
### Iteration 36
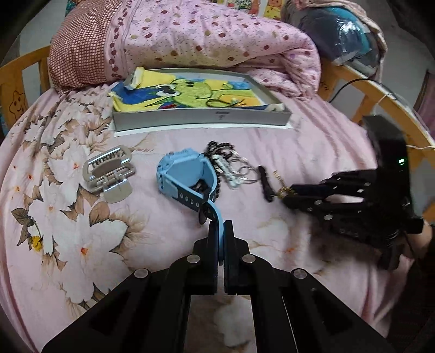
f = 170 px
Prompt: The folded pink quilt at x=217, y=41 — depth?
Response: 31.5 centimeters

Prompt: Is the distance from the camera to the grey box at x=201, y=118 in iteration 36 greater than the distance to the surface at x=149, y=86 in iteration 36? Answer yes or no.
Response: no


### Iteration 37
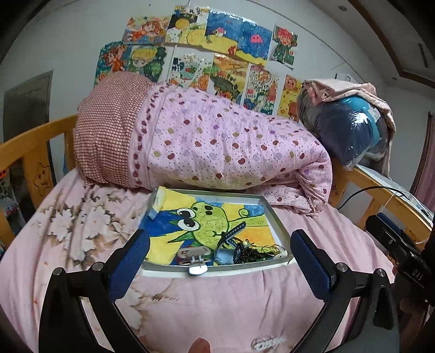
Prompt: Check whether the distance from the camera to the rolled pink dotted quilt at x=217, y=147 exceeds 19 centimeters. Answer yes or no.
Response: yes


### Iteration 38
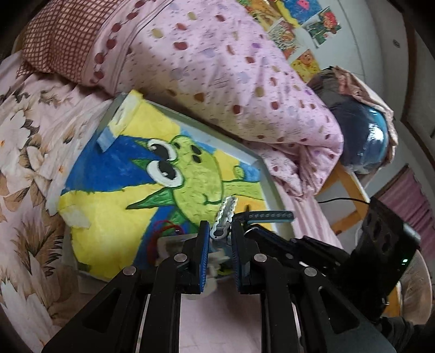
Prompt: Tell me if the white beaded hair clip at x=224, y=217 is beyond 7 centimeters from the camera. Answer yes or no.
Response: yes

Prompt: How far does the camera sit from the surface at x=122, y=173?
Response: 17.4 centimeters

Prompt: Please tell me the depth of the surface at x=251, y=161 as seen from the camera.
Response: 40.4 centimeters

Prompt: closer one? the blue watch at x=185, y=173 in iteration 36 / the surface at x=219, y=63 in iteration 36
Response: the blue watch at x=185, y=173 in iteration 36

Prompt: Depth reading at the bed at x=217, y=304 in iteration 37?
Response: 24.0 centimeters

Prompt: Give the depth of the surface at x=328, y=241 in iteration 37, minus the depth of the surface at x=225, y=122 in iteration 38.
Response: 11.5 centimeters

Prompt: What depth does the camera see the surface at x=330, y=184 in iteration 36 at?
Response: 18.1 centimeters

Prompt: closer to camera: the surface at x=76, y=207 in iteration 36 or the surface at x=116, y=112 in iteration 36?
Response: the surface at x=76, y=207 in iteration 36

